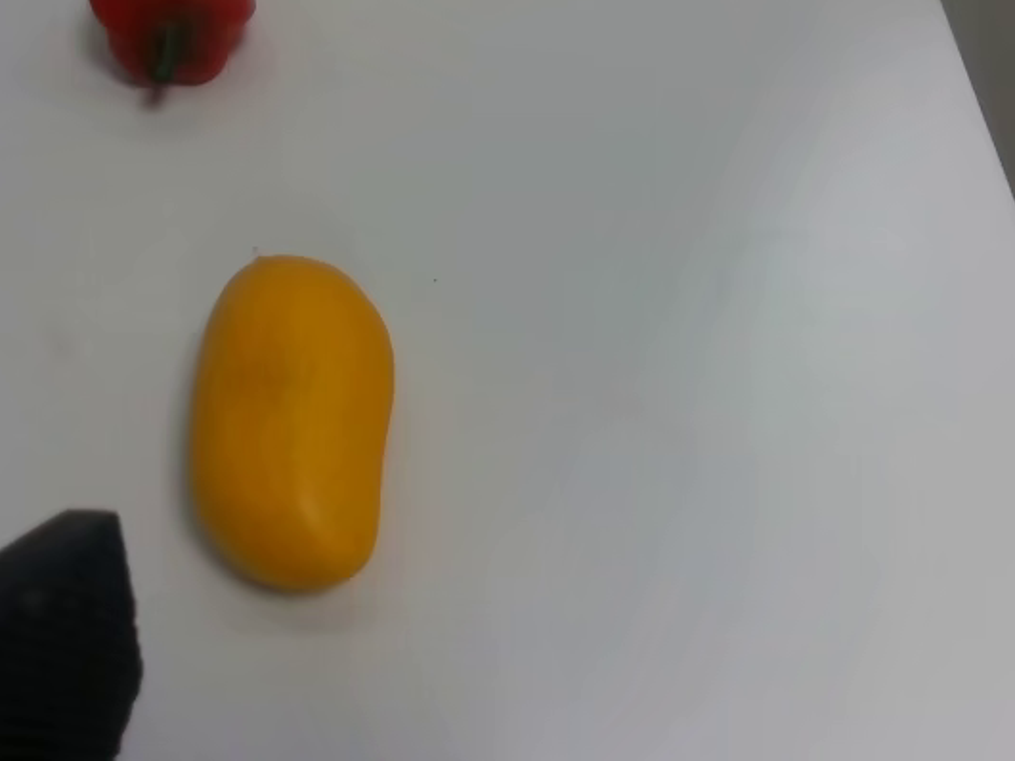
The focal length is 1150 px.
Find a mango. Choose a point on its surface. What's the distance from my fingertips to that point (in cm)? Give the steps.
Where the fingertips would meet: pixel (634, 605), depth ≈ 12.0 cm
Mango: pixel (295, 369), depth ≈ 37.4 cm
Forward = object depth − fingertip depth = 37.4 − 12.0 = 25.4 cm
Right of the fingertips ≈ -10.0 cm
Down from the fingertips ≈ -1.1 cm
Straight-line distance = √(forward² + right² + down²) = √(25.4² + (-10.0)² + (-1.1)²) = 27.3 cm
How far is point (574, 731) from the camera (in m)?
0.36
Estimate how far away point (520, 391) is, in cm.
43.6
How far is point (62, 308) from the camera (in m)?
0.45
